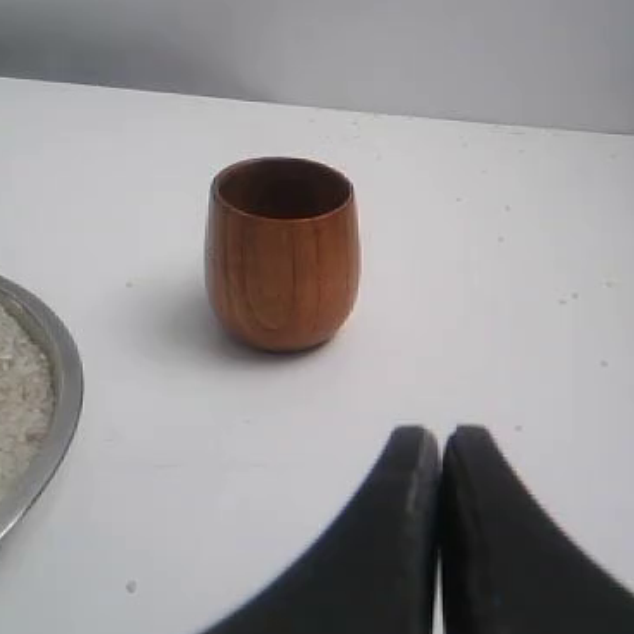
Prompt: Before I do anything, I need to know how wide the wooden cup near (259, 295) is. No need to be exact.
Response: Approximately 7 cm.

